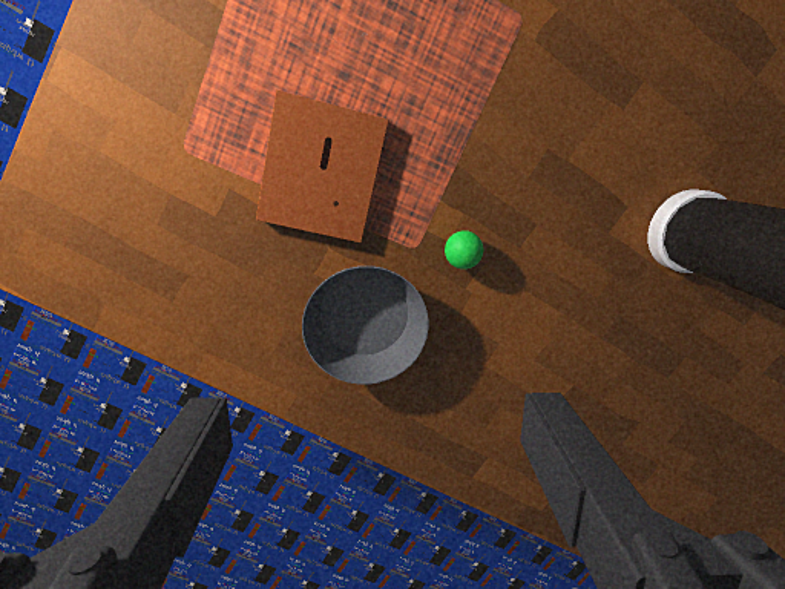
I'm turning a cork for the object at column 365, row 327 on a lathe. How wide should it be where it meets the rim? Approx. 5 inches.
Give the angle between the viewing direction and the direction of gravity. Approx. 19°.
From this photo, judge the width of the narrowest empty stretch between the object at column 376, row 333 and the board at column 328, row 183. Approx. 1 inch.
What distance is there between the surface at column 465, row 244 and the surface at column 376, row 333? Approx. 6 inches.
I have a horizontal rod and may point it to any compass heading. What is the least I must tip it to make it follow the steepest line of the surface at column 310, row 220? Approx. 0°.
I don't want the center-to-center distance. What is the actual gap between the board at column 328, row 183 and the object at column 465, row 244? Approx. 3 inches.
